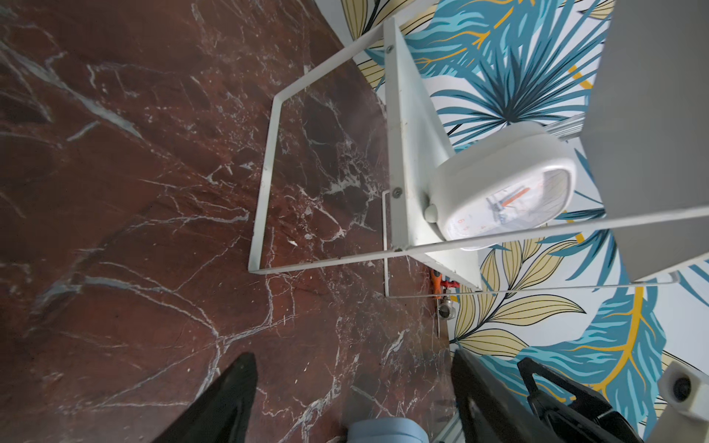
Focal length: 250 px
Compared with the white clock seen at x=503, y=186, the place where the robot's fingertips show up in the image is lower.
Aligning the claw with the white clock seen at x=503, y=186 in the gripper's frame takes 9.2 cm right and 3.6 cm up.
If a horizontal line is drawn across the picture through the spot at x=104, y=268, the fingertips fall below it.
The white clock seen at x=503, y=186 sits 12.9 cm from the gripper's fingertips.
